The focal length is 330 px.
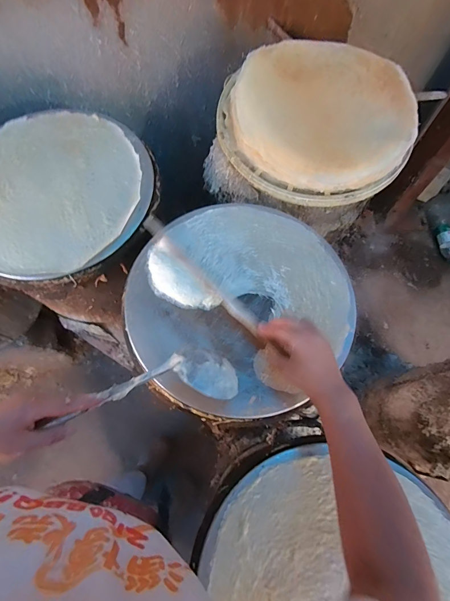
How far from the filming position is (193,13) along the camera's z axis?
809mm

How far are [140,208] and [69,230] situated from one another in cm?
13.1

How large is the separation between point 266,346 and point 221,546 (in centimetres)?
27.8

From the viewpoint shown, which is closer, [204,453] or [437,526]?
[437,526]

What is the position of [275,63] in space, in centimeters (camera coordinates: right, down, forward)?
(10.5, -48.7, 67.5)

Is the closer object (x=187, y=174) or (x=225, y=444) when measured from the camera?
(x=225, y=444)

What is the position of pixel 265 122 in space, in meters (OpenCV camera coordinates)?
(0.077, -0.339, 0.626)

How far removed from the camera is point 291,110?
0.629m

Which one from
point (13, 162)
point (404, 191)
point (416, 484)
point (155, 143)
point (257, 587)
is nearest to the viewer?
point (257, 587)

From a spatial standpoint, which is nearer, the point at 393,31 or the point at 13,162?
the point at 13,162

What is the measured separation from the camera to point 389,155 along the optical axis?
60.8 cm

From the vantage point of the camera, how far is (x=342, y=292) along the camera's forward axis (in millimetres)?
558

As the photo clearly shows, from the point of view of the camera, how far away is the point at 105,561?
25.4cm

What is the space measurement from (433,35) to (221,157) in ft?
2.923

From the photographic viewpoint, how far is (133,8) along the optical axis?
0.786 metres

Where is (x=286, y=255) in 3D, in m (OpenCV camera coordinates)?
(0.108, -0.080, 0.577)

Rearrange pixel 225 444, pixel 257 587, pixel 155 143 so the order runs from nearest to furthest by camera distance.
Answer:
pixel 257 587 < pixel 225 444 < pixel 155 143

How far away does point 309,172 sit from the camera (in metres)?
0.619

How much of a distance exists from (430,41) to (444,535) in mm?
1318

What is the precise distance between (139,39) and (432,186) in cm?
146.9

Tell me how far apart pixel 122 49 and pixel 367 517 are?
1.096 m

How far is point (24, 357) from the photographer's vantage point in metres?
1.144

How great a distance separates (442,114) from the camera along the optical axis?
3.817 feet
